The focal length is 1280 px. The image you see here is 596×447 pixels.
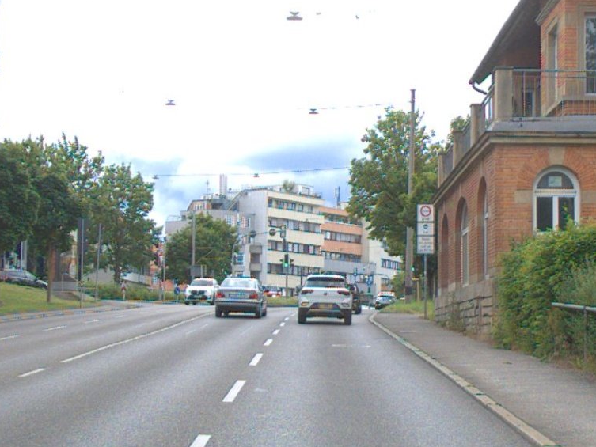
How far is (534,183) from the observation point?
28523mm

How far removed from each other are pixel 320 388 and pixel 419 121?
62662mm

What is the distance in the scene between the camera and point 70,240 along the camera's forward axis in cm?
6517

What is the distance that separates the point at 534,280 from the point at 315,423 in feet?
36.7

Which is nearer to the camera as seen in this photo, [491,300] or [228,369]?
[228,369]

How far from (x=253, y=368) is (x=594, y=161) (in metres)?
11.5

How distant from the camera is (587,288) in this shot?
62.9 ft

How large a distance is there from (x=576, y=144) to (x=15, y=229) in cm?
3145

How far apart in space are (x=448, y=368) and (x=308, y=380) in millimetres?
3246

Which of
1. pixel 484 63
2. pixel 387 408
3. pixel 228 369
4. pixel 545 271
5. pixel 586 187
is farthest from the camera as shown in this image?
pixel 484 63

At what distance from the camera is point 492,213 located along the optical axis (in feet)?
95.9

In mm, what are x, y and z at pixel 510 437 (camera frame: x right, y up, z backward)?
(2010, -1933, -11999)

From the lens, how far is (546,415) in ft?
44.4

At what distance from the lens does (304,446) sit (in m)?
11.3

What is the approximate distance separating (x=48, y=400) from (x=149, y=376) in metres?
3.74

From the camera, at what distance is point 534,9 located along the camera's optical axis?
109 ft

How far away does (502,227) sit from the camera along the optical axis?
28.4 meters

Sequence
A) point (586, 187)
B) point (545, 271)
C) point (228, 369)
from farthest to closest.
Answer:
point (586, 187)
point (545, 271)
point (228, 369)

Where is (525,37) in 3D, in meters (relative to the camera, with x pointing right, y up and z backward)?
(6.91, 5.36, -38.61)

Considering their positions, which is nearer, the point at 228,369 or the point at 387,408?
the point at 387,408

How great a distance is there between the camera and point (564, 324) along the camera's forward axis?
2110 cm

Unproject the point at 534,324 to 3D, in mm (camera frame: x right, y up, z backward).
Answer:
(4385, -1796, -23500)

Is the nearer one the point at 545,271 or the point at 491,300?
the point at 545,271
